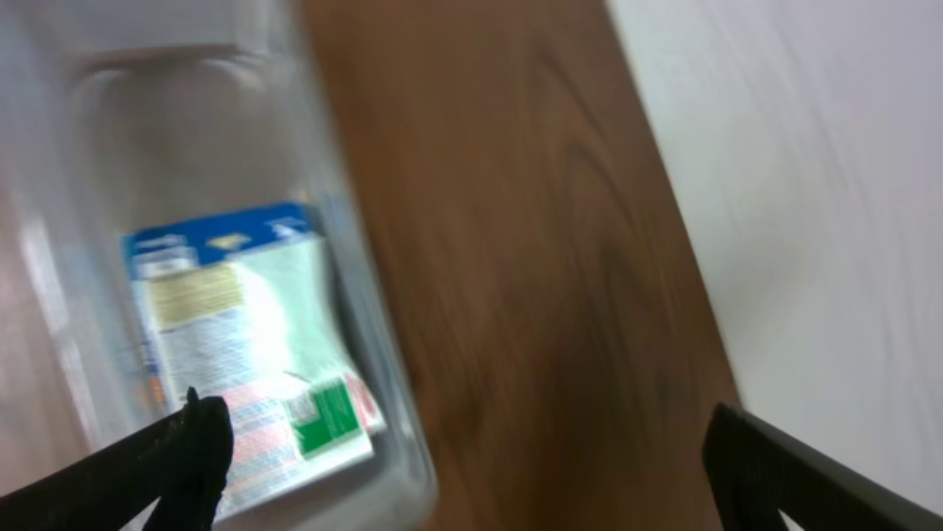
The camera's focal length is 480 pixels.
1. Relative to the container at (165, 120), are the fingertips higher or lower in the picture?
lower
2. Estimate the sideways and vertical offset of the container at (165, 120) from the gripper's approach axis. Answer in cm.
left: 19.8 cm and up: 2.8 cm
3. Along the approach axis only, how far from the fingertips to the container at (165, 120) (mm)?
approximately 247 mm
